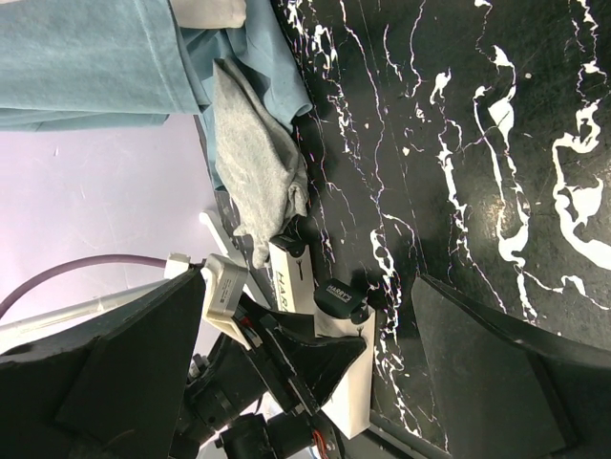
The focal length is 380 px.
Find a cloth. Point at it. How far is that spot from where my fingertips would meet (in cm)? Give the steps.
Where the fingertips would meet: at (304, 282), depth ≈ 14.9 cm
Cloth: at (260, 160), depth ≈ 44.0 cm
Ahead = object depth − fingertip depth = 44.0 − 14.9 = 29.1 cm
Right of the fingertips ≈ -5.6 cm
Down from the fingertips ≈ -10.6 cm
Distance = √(ahead² + right² + down²) = √(29.1² + (-5.6)² + (-10.6)²) = 31.5 cm
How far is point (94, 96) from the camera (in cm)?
34.1
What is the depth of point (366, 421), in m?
0.430
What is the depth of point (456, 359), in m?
0.104
